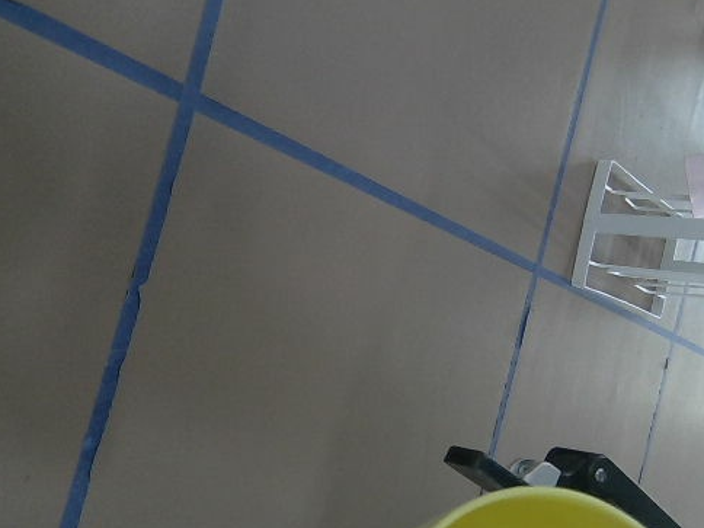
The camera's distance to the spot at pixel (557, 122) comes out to 62.7 cm.
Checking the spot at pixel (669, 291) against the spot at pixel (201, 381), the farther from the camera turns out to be the spot at pixel (669, 291).
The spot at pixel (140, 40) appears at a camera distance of 33.1 cm.
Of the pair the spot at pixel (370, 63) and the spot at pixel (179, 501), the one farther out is the spot at pixel (370, 63).
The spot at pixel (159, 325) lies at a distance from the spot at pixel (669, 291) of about 73.3 cm.
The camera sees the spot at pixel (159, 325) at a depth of 35.5 cm.
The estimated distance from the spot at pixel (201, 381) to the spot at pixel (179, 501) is 6.9 cm.
